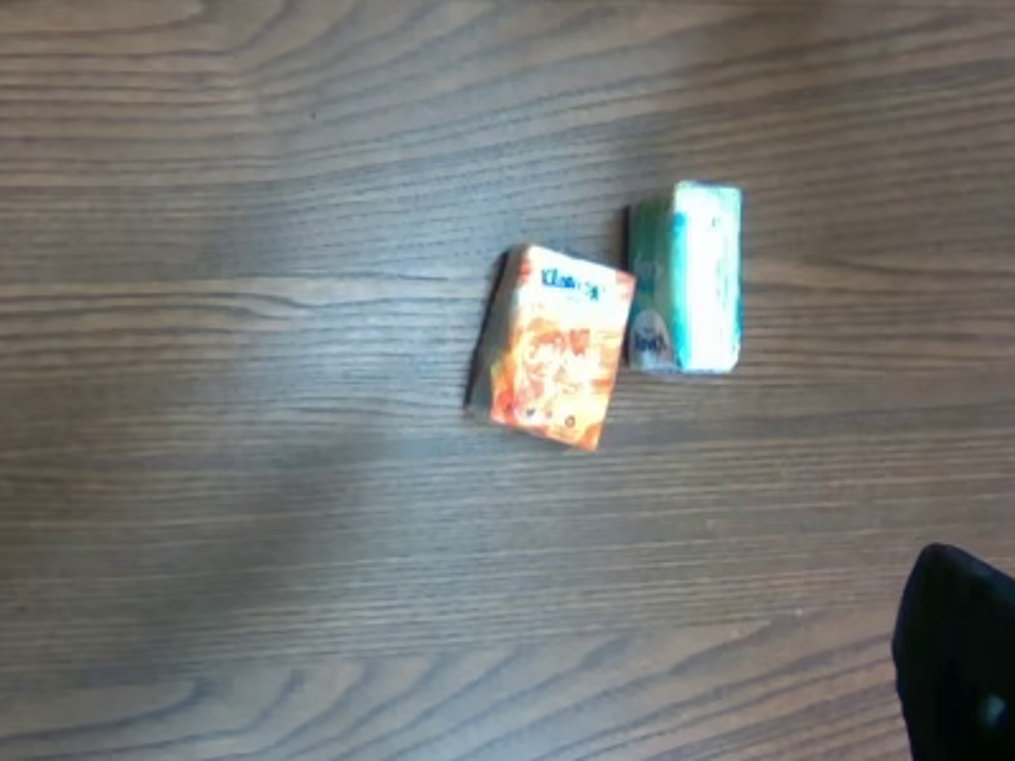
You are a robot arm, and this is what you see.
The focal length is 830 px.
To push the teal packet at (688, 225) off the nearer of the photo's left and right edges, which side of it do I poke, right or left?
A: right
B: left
B
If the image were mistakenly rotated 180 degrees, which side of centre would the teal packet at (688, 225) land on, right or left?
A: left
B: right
A
